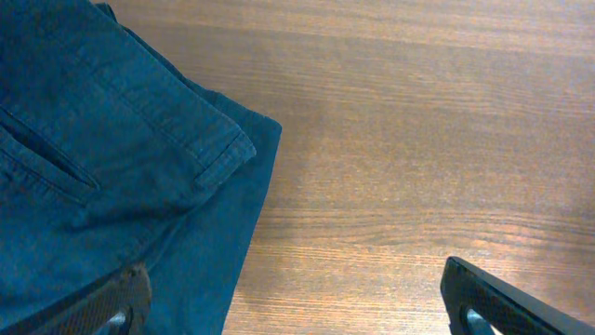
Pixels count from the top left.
(1) Would you say the blue fabric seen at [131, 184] is left or right of the gripper?
A. left
B. right
Solution: A. left
(2) Would the hand remain short of the blue fabric following a 7.7 centimeters forward move along its axis?
A. No
B. Yes
Solution: B. Yes
